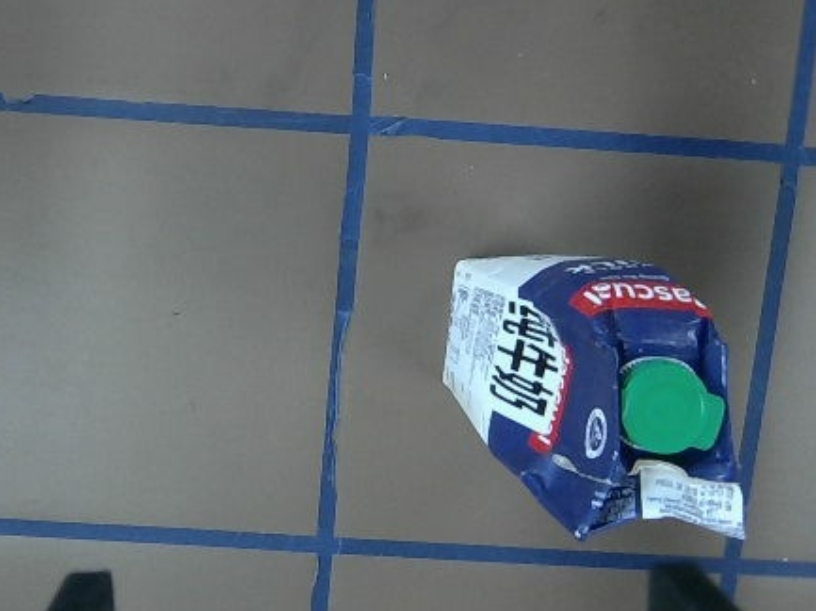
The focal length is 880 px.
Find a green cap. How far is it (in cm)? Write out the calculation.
Pixel: (673, 415)
Edges: (622, 406), (724, 406)
Size in pixels = 724 - 622 = 102 px
Real size ≈ 3.5 cm
Depth = focal length · real size / size in pixels = 880 · 3.5 / 102 = 30.2 cm
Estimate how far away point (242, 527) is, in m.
0.501
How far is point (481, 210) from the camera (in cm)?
47.8
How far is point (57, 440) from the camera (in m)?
0.491
